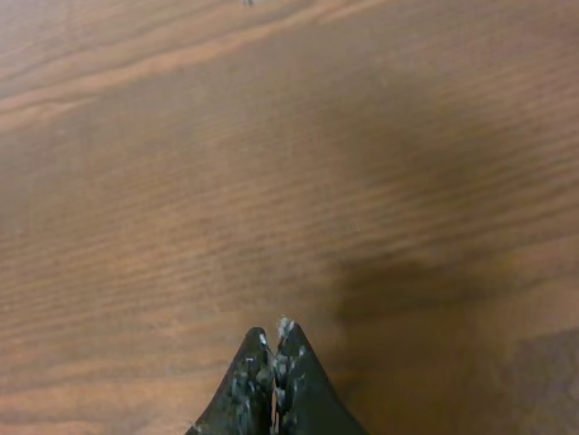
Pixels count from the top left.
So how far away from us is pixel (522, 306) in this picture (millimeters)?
I'd say 146 millimeters.
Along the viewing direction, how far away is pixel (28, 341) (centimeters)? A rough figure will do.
Looks like 18 centimeters.
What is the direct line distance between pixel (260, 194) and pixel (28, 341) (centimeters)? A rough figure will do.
Close to 13 centimeters.
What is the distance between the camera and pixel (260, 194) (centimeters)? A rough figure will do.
19 centimeters, roughly.
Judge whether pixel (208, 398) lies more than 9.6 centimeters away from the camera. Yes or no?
yes
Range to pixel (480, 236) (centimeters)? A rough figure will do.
16 centimeters from the camera.
